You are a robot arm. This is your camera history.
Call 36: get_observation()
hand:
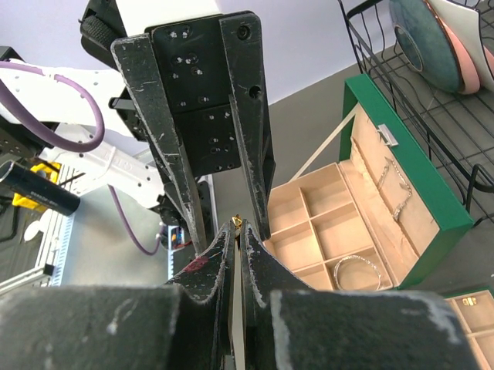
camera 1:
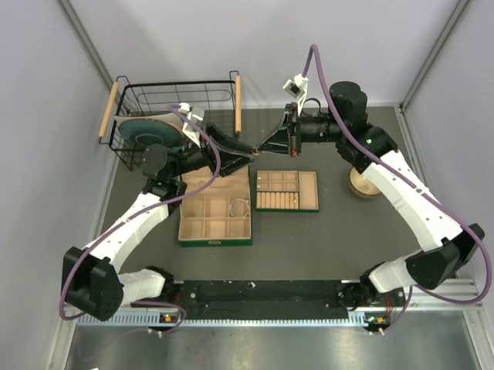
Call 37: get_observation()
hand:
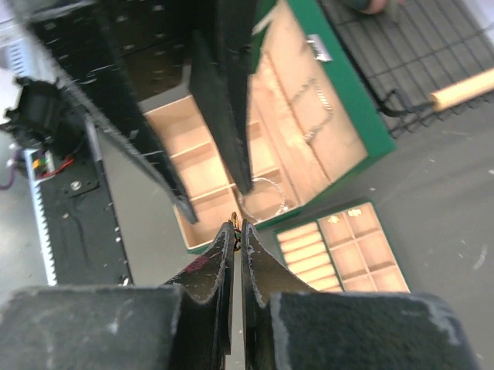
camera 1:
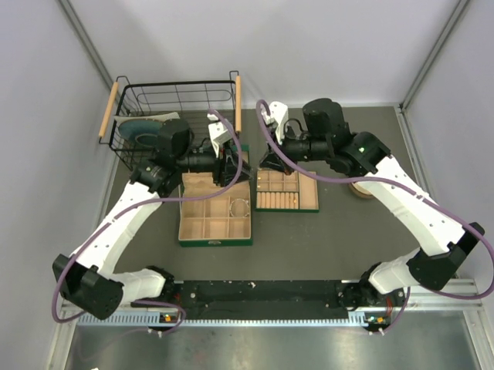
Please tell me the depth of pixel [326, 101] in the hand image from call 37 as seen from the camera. Looks like 32.8 cm.
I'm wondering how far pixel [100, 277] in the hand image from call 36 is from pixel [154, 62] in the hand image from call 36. I get 70.7 cm.
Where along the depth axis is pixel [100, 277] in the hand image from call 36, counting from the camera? 72.4 cm from the camera.
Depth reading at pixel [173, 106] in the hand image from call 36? Roughly 17.7 cm.
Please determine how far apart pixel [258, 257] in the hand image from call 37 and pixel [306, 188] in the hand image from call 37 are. The distance is about 33.1 cm.
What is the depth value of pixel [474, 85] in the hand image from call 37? Approximately 29.1 cm.
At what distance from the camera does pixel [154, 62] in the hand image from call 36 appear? It's 15.3 cm away.
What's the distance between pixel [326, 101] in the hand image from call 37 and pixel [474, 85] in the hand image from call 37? My estimate is 14.0 cm.
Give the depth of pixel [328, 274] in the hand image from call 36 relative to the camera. Looks like 48.5 cm.
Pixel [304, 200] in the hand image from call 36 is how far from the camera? Maybe 56.5 cm.
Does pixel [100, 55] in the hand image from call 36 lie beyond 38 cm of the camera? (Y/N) N
